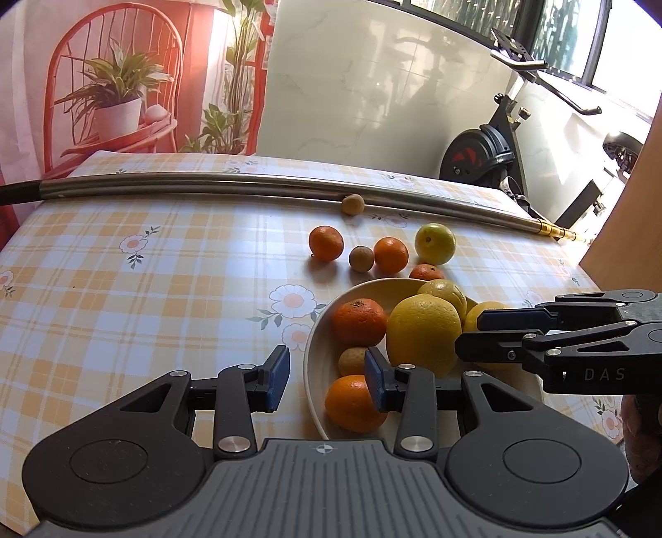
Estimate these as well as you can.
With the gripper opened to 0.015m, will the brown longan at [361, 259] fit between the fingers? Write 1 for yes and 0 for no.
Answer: 0
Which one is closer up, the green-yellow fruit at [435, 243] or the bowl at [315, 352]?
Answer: I'd say the bowl.
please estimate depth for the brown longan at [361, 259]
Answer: 29.4cm from the camera.
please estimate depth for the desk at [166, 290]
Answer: It's 23.9cm away.
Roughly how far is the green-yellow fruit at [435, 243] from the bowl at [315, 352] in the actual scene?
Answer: Roughly 19.4cm in a straight line.
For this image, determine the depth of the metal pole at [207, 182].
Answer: About 35.0cm.
